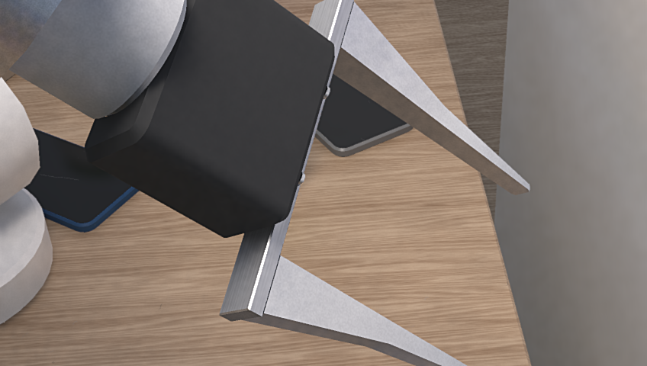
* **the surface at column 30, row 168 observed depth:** 71 centimeters.
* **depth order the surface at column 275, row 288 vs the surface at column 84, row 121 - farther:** The surface at column 84, row 121.
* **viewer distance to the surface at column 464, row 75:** 253 centimeters.
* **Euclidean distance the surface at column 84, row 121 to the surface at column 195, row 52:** 57 centimeters.
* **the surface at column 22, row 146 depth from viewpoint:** 69 centimeters.
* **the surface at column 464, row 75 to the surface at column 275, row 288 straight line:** 223 centimeters.
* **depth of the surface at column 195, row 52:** 34 centimeters.
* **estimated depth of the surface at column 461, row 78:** 253 centimeters.
